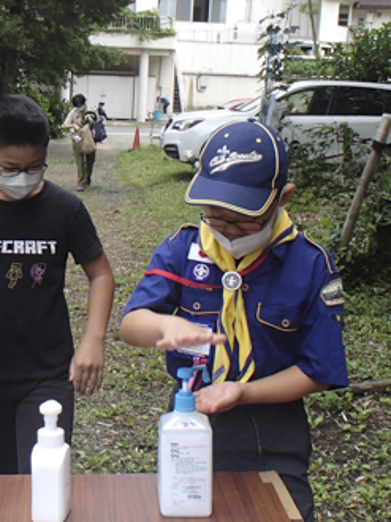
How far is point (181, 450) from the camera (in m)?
1.639
